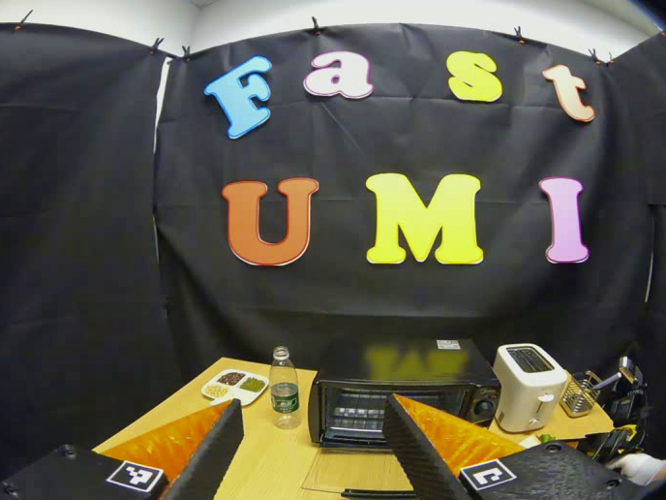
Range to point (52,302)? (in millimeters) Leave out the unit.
538
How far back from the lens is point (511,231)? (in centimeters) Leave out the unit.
81.0
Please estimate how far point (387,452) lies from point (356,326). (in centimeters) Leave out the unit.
44.8
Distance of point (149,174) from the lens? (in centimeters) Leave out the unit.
84.8
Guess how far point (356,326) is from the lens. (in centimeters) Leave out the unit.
86.5
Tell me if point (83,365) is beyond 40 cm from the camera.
yes
